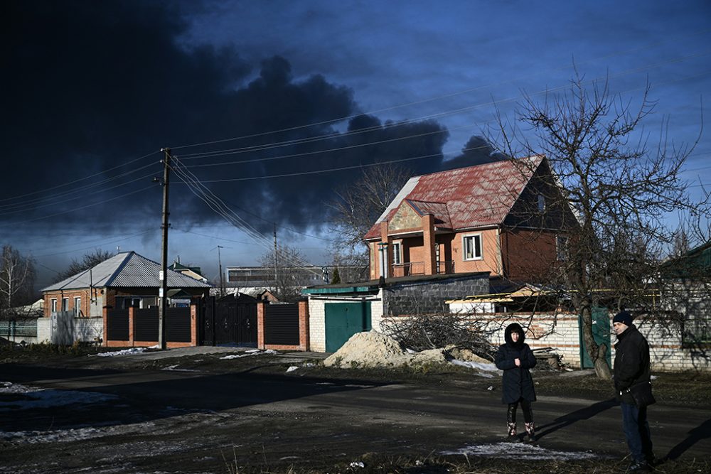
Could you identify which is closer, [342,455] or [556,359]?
[342,455]

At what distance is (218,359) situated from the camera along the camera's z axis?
27.8 meters

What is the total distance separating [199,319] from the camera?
35938mm

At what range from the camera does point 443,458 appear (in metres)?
8.43

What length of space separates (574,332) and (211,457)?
1491 cm

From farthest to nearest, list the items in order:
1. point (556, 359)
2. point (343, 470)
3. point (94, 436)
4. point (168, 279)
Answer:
point (168, 279) → point (556, 359) → point (94, 436) → point (343, 470)

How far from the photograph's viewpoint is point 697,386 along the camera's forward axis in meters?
16.1

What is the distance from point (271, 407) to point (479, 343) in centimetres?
1075

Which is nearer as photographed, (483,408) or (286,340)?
(483,408)

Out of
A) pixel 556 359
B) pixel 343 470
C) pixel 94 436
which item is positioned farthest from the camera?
pixel 556 359

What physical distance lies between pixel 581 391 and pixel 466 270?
25.2m

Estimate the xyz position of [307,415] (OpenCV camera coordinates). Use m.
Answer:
(-0.88, 3.26, 12.75)

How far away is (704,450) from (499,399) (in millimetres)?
6195

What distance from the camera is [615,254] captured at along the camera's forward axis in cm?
1753

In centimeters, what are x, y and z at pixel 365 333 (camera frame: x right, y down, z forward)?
(32, 326, 2356)

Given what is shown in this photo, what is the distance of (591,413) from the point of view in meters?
12.3

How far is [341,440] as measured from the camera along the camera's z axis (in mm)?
10023

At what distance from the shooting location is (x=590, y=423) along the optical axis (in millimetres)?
11117

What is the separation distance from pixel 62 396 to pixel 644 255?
14639mm

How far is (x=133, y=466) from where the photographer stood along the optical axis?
340 inches

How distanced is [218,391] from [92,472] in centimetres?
908

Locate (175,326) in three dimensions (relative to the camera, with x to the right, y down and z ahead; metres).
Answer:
(-9.59, 4.79, 37.31)

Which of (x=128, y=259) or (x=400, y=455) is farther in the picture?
(x=128, y=259)
